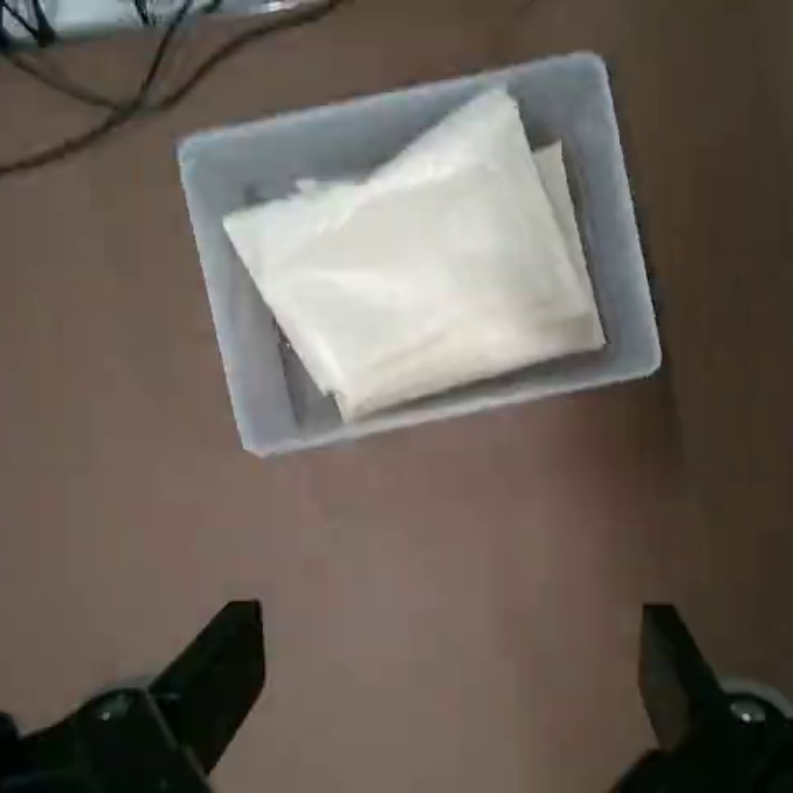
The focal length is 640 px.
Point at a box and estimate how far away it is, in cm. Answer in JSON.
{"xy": [240, 166], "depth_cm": 54.6}
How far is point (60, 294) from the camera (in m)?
0.574
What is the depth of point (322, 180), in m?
0.572
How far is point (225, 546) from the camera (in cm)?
58.6
